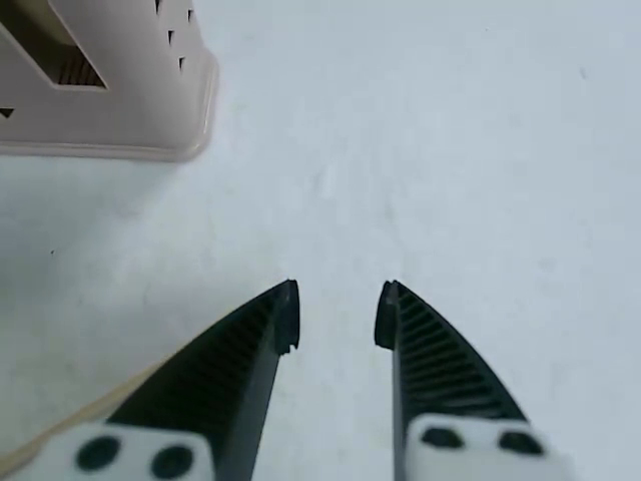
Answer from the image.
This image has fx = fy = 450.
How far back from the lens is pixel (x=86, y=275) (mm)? approximately 218 mm
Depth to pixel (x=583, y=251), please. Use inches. approximately 8.8 in
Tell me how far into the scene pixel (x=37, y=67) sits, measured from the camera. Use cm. approximately 17.2 cm
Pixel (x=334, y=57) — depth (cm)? approximately 25.8 cm
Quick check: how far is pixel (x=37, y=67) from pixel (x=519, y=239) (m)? approximately 0.223 m
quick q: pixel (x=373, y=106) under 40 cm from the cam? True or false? true
